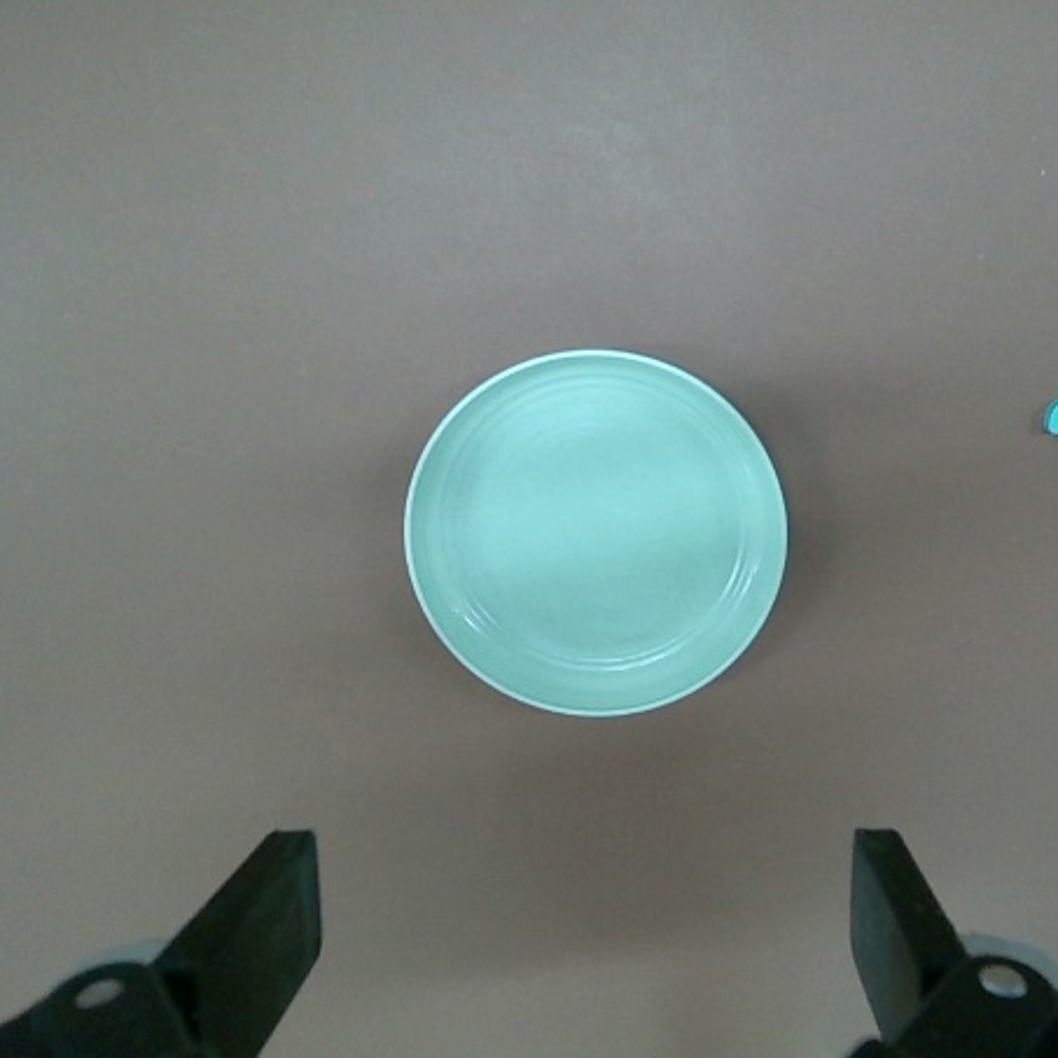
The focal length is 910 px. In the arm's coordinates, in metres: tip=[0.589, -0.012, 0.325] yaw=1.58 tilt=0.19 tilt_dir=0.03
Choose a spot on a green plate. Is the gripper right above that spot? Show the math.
Green plate: at (596, 533)
Going straight down, the gripper lands at: (621, 454)
Gap right in the image: about -0.014 m
Gap up in the image: about -0.044 m
Image right, in the arm's axes = (cos(yaw), sin(yaw)) = (cos(1.58), sin(1.58)) = (-0.009, 1.000)
Image up, in the arm's axes = (-sin(yaw), cos(yaw)) = (-1.000, -0.009)
Move = gap right * image right + gap up * image up = -0.014 * (-0.009, 1.000) + (-0.044) * (-1.000, -0.009) = (0.044, -0.014) m
Goal = tip + move = (0.589, -0.012) + (0.044, -0.014) = (0.633, -0.026) m
Distance to move = sqrt(0.044^2 + (-0.014)^2) = 0.046 m
Lined up (within 0.02 m)? 0.046 >= 0.02, so no
